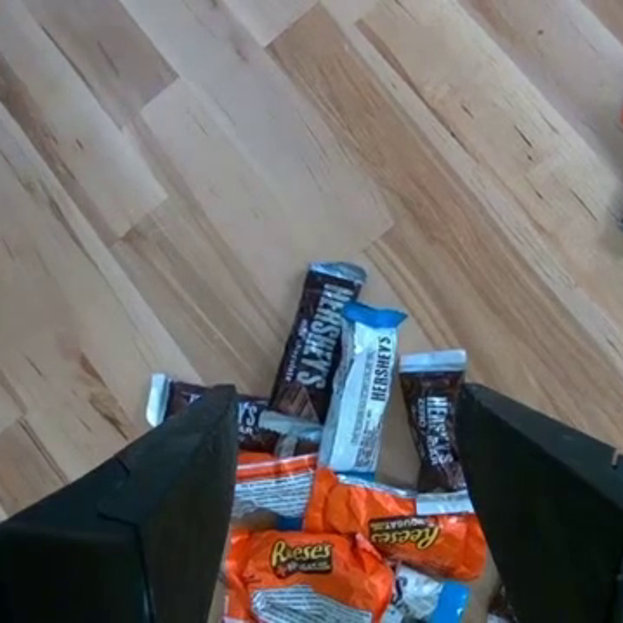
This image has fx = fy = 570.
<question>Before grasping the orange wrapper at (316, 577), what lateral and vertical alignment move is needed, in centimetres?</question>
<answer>Left 0.4 centimeters, down 14.1 centimeters.</answer>
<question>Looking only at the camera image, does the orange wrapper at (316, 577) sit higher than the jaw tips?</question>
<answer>No.</answer>
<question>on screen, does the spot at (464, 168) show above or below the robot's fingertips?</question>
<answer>Above.</answer>
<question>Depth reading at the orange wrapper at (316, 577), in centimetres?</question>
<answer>24.9 centimeters.</answer>
